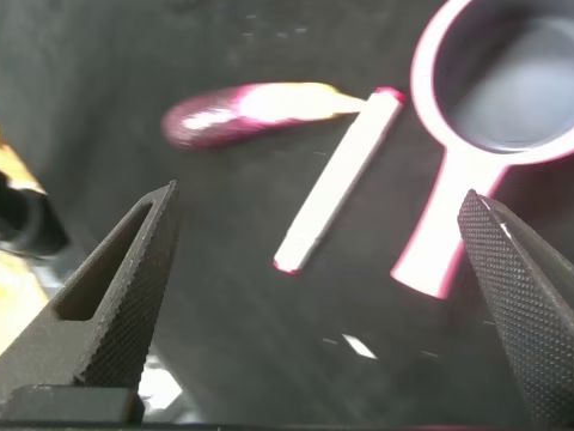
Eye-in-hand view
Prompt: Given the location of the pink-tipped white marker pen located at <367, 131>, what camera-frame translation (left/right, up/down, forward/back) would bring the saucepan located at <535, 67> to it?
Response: 3.2 inches left, 0.9 inches down, 2.0 inches forward

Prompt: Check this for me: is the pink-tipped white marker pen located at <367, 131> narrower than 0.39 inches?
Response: no

